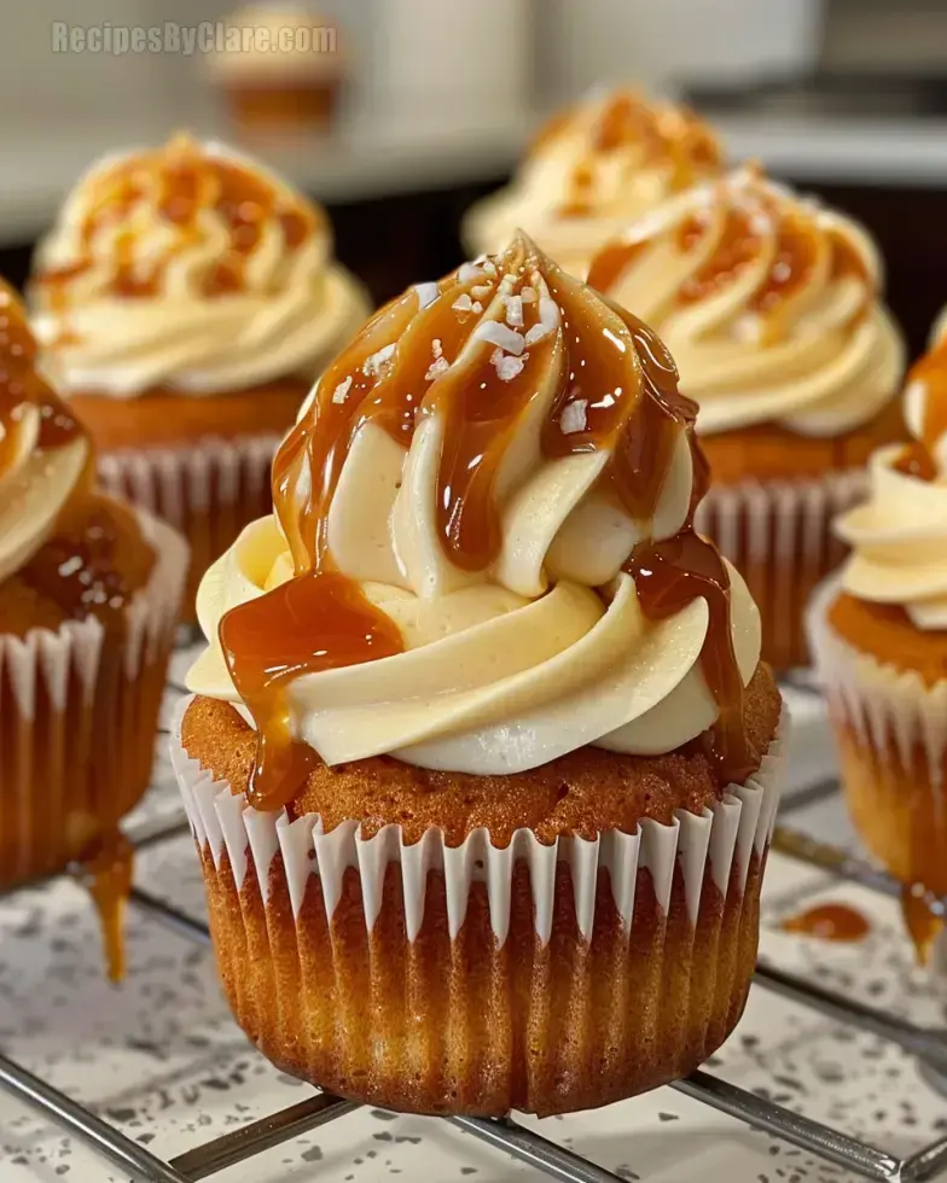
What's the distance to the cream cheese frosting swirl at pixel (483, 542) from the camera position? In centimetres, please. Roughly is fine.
31 cm
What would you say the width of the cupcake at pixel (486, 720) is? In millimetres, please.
64 mm
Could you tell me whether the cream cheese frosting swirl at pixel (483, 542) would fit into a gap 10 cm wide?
yes
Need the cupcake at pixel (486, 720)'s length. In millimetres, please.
93 mm
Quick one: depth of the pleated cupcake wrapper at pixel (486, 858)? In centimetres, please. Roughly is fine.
30 cm
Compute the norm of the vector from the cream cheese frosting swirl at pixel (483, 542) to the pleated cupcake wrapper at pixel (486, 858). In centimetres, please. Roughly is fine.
3 cm
